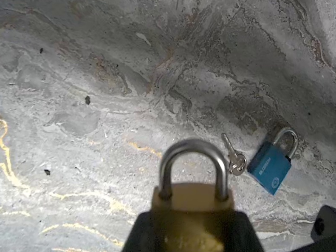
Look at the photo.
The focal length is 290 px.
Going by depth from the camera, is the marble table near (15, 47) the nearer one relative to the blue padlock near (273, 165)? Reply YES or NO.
YES
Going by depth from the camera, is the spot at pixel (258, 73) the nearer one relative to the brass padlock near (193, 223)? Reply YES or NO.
NO
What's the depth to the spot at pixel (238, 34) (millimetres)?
253 millimetres
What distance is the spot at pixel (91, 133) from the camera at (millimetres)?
228 millimetres
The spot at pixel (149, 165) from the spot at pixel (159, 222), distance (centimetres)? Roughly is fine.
16 centimetres
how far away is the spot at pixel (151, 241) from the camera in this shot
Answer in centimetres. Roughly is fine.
9 centimetres
